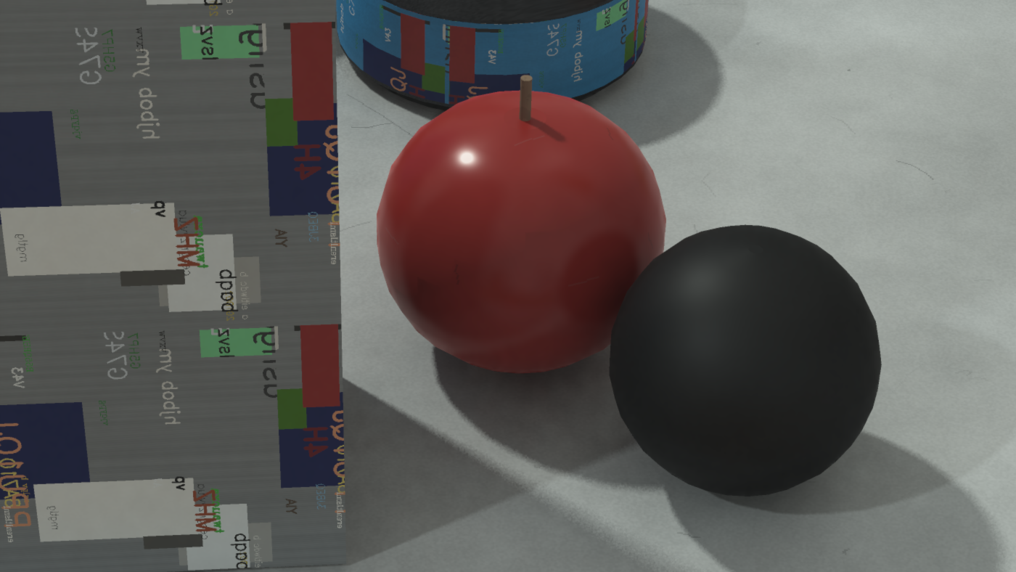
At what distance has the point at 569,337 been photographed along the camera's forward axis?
1.690 feet

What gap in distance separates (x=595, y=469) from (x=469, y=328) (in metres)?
0.041

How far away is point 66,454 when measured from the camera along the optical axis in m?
0.464

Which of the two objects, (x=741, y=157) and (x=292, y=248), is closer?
(x=292, y=248)

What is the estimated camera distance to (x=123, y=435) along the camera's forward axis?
46.2 cm

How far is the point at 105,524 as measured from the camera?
1.560 feet

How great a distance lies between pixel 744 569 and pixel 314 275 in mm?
114

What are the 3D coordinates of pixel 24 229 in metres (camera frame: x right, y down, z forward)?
(-0.088, -0.010, 0.432)

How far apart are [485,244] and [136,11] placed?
0.118 metres

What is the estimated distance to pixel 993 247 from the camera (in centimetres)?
58.6

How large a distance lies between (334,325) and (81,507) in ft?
0.218

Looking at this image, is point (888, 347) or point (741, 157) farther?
point (741, 157)

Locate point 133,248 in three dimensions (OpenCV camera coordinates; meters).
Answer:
(-0.068, -0.007, 0.437)

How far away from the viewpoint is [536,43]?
2.013 ft

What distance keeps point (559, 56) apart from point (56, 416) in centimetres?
20.7

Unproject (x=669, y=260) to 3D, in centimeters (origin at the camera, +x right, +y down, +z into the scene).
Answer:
(3.3, -0.5, 49.1)

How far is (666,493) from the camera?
1.669 feet

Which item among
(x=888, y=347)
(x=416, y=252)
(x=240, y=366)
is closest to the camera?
(x=240, y=366)

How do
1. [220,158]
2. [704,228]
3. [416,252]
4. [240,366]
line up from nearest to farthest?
[220,158] < [240,366] < [416,252] < [704,228]

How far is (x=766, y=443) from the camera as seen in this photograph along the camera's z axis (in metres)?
0.477

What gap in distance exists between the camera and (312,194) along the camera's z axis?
17.07 inches

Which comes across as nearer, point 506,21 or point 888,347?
point 888,347

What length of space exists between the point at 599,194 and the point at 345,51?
0.156 m
